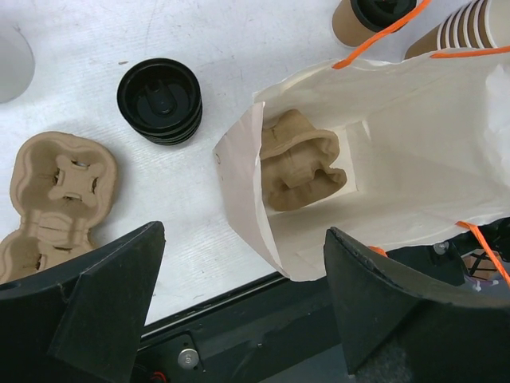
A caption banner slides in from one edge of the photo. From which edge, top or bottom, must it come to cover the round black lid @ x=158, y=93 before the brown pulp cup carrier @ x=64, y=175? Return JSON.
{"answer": "top"}
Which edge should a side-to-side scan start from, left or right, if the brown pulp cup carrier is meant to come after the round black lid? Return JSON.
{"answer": "right"}
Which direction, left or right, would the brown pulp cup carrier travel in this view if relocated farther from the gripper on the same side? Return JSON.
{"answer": "left"}
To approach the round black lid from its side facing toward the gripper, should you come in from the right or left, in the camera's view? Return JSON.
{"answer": "right"}
